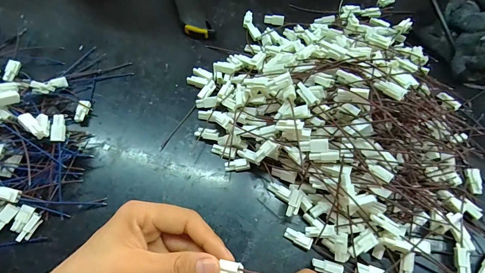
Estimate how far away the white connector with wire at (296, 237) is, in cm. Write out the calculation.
Opposite edges: (284, 232), (311, 245)
Physical span ≈ 2.7 cm
Span in the image = √((311 - 284)² + (245 - 232)²) = 30 px
Focal length ≈ 300 px
Distance = focal length · physical span / span in the image = 300 · 2.7 / 30 = 27.0 cm
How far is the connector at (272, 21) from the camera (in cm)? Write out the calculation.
Opposite edges: (264, 18), (284, 20)
Physical span ≈ 2.6 cm
Span in the image = √((284 - 264)² + (20 - 18)²) = 20 px
Distance = focal length · physical span / span in the image = 300 · 2.6 / 20 = 39.0 cm
